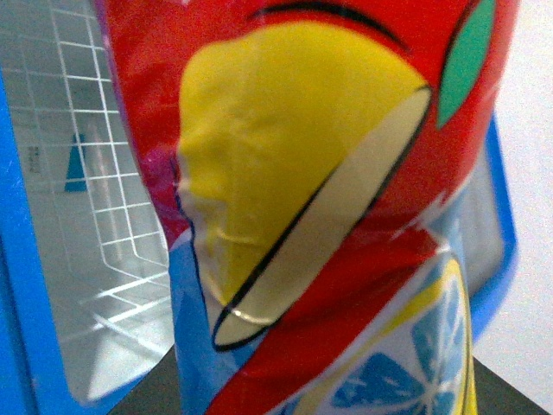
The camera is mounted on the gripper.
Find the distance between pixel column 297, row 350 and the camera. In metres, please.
0.074 metres
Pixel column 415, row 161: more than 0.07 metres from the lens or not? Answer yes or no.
Yes
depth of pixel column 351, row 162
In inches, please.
3.3 inches
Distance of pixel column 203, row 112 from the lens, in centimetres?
9.0 centimetres
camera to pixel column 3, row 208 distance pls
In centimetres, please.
15.2 centimetres
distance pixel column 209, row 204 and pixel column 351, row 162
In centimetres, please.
3.8 centimetres
